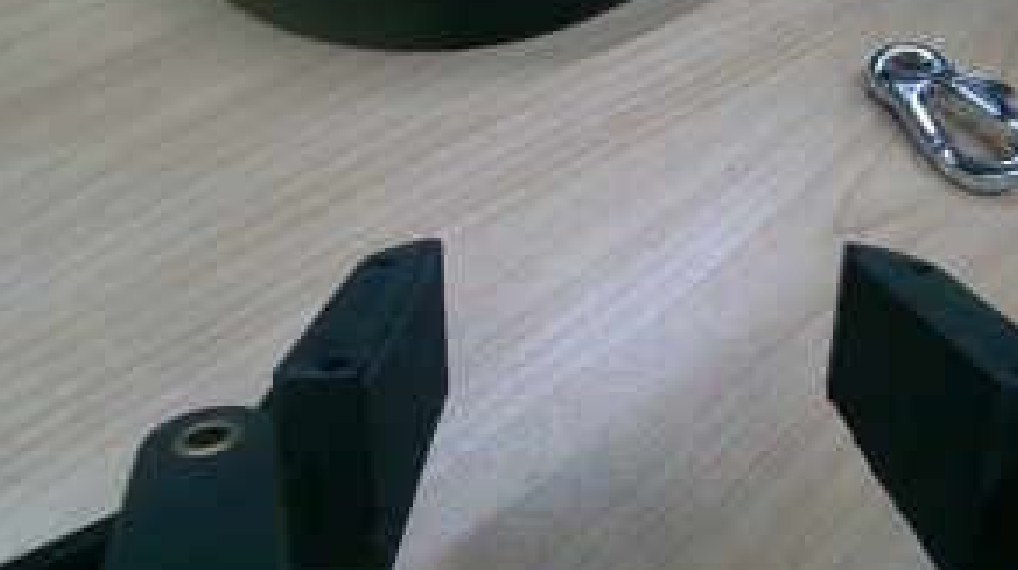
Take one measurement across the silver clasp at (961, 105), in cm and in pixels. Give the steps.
Actual size ≈ 2.3 cm
Edges: (918, 143), (989, 81)
Size in pixels = √((989 − 918)² + (143 − 81)²) = 94 px
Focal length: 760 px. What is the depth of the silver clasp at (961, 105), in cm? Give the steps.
Depth = focal length × actual size ÷ size in pixels = 760 × 2.3 ÷ 94 = 18.6 cm
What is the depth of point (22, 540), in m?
0.117
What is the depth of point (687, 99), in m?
0.190
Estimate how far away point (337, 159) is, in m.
0.173
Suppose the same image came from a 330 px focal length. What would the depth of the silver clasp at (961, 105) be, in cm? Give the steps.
Depth = focal length × actual size ÷ size in pixels = 330 × 2.3 ÷ 94 = 8.1 cm
